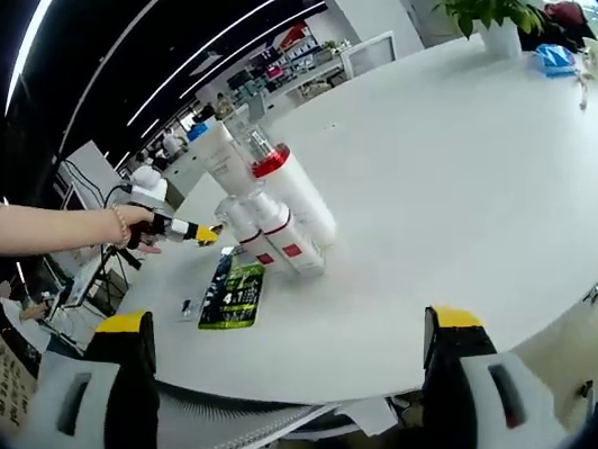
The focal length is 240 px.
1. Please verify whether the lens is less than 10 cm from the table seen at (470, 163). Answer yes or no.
No.
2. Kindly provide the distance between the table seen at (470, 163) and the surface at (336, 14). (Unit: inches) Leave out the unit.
111.6
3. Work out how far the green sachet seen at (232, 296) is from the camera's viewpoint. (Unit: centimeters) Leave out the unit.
30.5
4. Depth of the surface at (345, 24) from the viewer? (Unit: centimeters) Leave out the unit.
189.9
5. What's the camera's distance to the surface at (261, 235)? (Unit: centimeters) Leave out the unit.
22.8
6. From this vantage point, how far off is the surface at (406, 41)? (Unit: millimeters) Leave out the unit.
1830
